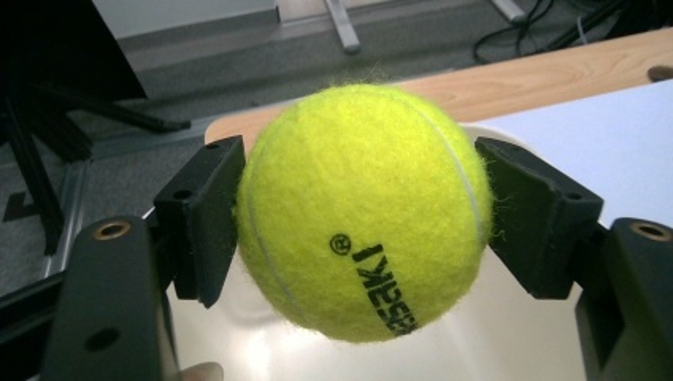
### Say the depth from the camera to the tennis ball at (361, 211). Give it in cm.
It's about 7.5 centimetres away.

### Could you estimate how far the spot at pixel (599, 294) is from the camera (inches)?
2.8 inches.

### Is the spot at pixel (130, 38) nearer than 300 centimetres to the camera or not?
Yes

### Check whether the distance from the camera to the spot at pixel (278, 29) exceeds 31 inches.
Yes

